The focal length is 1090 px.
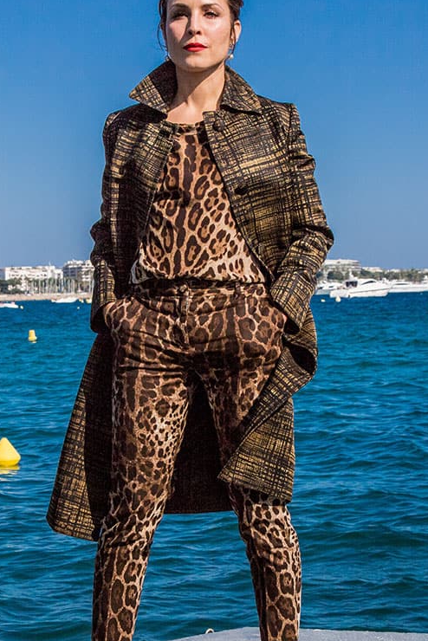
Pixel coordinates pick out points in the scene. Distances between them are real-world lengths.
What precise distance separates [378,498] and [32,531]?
3996mm

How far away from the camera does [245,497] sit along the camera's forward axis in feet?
9.99

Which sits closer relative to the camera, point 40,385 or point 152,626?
point 152,626

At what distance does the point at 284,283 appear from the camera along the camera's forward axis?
2.97 metres

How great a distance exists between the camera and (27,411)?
2203cm

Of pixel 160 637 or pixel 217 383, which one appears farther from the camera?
pixel 160 637

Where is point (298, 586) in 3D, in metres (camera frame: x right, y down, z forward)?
(0.24, 0.76, 3.11)

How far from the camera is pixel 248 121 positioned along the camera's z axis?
10.1 feet

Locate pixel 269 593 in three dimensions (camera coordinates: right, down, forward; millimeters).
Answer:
(156, 771, 3057)

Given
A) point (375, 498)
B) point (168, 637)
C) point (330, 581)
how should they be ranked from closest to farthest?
point (168, 637)
point (330, 581)
point (375, 498)

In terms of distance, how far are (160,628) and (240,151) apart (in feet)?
18.2

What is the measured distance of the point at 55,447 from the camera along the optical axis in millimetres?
16632

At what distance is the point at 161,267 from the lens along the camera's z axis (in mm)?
2999

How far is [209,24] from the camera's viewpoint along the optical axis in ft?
9.94

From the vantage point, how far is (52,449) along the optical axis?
16491 mm

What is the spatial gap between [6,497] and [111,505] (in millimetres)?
10015

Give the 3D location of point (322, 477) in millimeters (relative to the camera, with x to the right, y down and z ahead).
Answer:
(1370, 1981, 13711)

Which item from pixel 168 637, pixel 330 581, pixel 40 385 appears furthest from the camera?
pixel 40 385

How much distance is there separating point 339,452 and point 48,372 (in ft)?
64.3

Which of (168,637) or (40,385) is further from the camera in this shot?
(40,385)

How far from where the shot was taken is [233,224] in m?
3.00

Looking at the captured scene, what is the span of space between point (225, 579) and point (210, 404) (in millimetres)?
6324

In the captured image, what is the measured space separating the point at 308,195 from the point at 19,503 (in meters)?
9.94
